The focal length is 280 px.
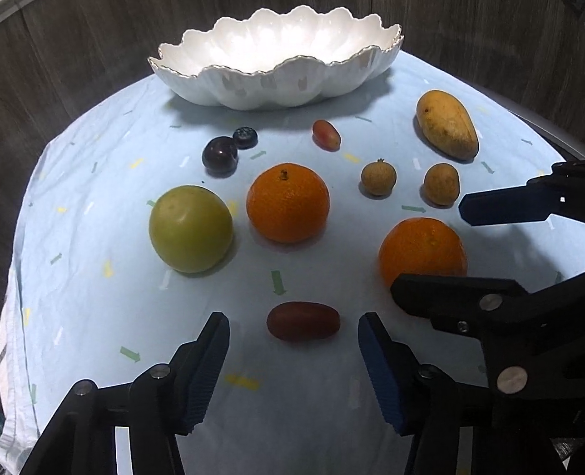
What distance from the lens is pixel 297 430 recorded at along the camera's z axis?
0.336ft

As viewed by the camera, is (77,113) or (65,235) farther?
(77,113)

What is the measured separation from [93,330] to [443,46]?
2.010ft

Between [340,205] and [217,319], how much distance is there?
0.349ft

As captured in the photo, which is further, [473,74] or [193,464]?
[473,74]

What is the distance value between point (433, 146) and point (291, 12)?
31.7cm

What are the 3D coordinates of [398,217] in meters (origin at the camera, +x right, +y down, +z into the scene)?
(0.066, -0.013, 0.165)

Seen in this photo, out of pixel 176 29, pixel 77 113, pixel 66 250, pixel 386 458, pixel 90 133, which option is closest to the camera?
pixel 386 458

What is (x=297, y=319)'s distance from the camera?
0.121 metres

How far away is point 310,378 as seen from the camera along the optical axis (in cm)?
11.6

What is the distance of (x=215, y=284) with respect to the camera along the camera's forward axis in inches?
5.92

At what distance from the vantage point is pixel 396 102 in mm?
248

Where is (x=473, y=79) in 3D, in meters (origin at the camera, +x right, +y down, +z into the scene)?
(0.337, -0.299, 0.378)

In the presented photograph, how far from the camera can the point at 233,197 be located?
189 mm

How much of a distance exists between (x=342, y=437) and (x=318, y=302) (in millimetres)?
69

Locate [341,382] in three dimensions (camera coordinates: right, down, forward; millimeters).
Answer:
(23, 66, 114)

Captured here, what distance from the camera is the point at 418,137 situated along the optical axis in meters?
0.213

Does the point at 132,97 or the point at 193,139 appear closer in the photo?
the point at 193,139

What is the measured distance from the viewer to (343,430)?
0.100 meters

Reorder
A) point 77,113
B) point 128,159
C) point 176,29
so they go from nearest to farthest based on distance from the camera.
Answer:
point 128,159, point 77,113, point 176,29

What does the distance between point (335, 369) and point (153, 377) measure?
0.083m

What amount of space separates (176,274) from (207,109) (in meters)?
0.196

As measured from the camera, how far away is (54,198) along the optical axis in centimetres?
21.3
